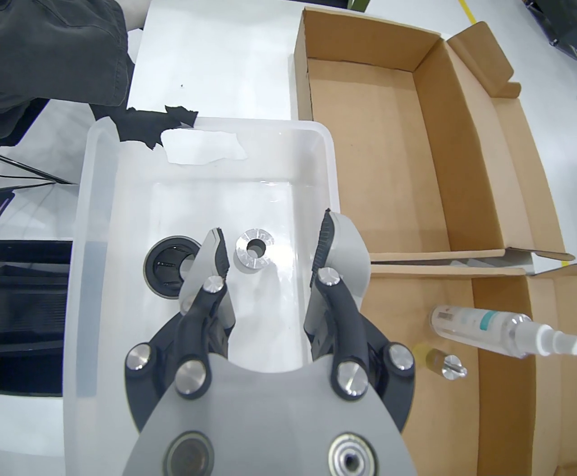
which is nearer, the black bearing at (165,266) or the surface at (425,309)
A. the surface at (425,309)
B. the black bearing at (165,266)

B

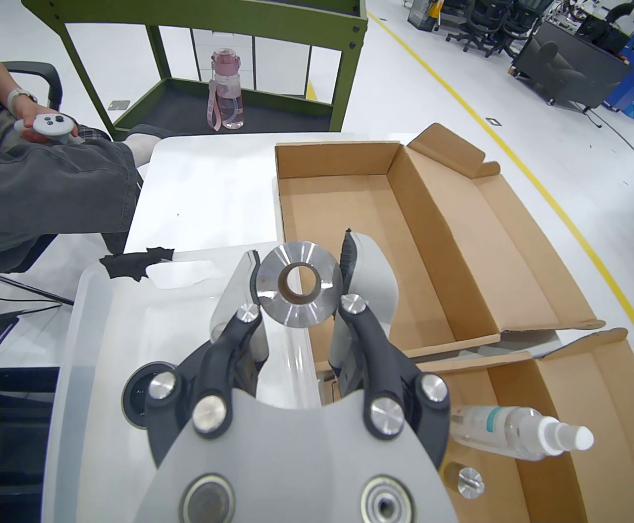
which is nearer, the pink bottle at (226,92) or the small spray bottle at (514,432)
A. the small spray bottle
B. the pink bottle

A

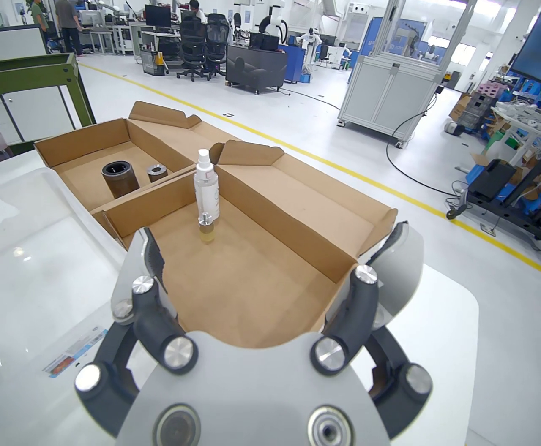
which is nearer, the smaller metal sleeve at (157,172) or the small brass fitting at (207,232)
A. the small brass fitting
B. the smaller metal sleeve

A

